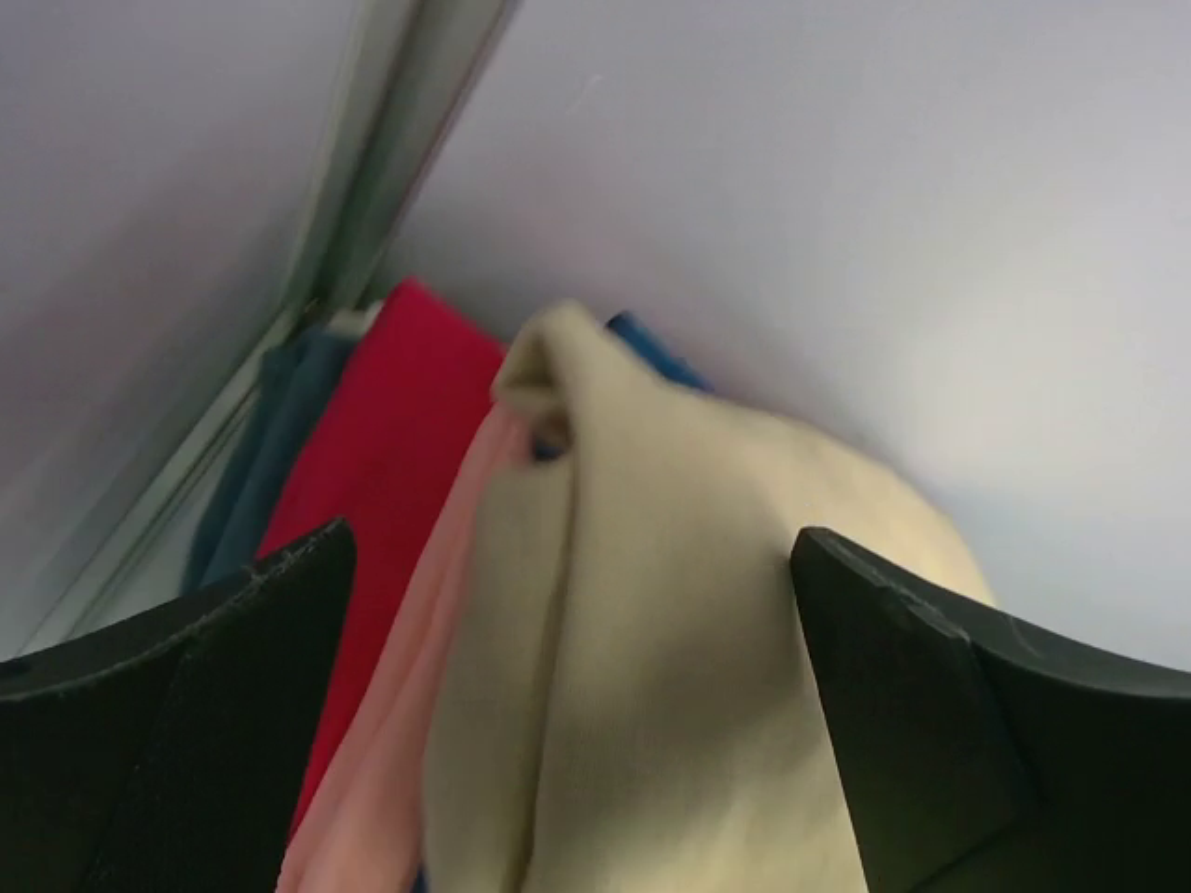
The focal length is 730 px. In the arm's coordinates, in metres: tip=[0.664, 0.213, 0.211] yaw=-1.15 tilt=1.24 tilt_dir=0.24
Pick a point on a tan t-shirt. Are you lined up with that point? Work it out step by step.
Tan t-shirt: pixel (689, 652)
Where the gripper would land, going straight down: (580, 540)
Offset right in the image: about 0.013 m
Offset up in the image: about -0.023 m
Image right, in the arm's axes = (cos(yaw), sin(yaw)) = (cos(-1.15), sin(-1.15)) = (0.408, -0.913)
Image up, in the arm's axes = (-sin(yaw), cos(yaw)) = (0.913, 0.408)
Move = offset right * image right + offset up * image up = 0.013 * (0.408, -0.913) + (-0.023) * (0.913, 0.408) = (-0.016, -0.021) m
Target = tip + move = (0.664, 0.213) + (-0.016, -0.021) = (0.648, 0.192) m
Length of the move = sqrt((-0.016)^2 + (-0.021)^2) = 0.026 m
Lined up (within 0.02 m)? 0.026 >= 0.02, so no
